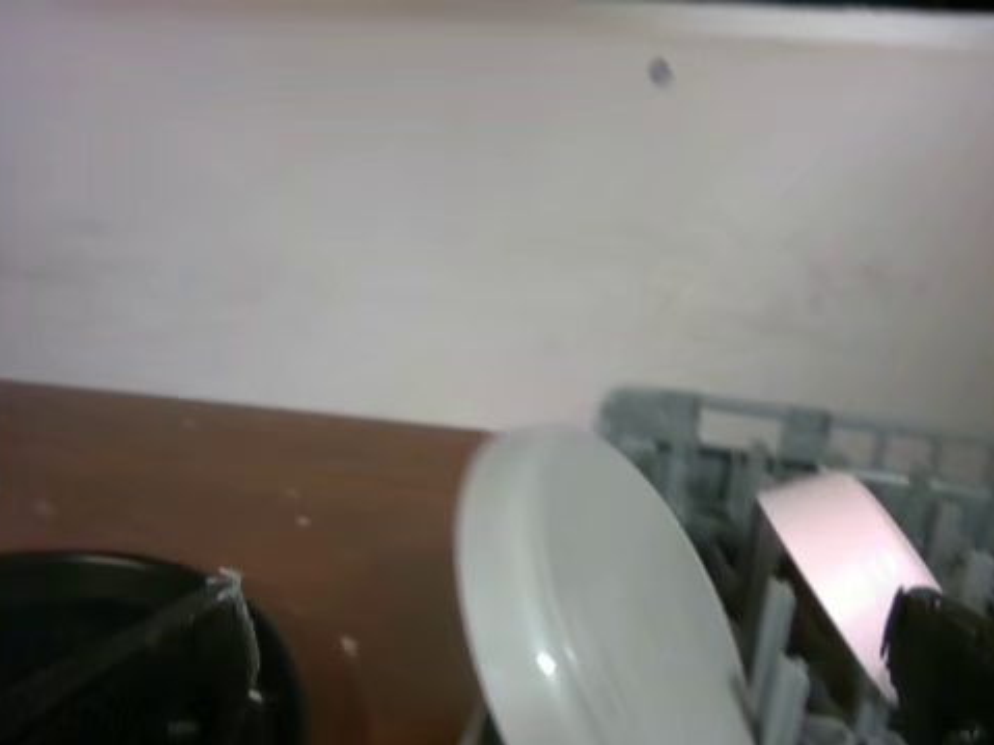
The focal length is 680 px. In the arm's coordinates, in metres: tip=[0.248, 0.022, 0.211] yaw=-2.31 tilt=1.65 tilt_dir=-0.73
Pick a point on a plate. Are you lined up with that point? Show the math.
Plate: at (577, 602)
Going straight down, the gripper lands: below the picture
Error right in the picture ≈ 0.007 m
Error up in the picture ≈ 0.102 m
Picture right, in the arm's axes = (cos(yaw), sin(yaw)) = (cos(-2.31), sin(-2.31)) = (-0.674, -0.739)
Picture up, in the arm's axes = (-sin(yaw), cos(yaw)) = (0.739, -0.674)
Move = error right × picture right + error up × picture up = 0.007 × (-0.674, -0.739) + 0.102 × (0.739, -0.674) = (0.071, -0.074) m
Goal = tip + move = (0.248, 0.022) + (0.071, -0.074) = (0.319, -0.052) m
Distance to move = √(0.071² + (-0.074)²) = 0.103 m
Lined up (within 0.02 m)? 0.103 ≥ 0.02, so no
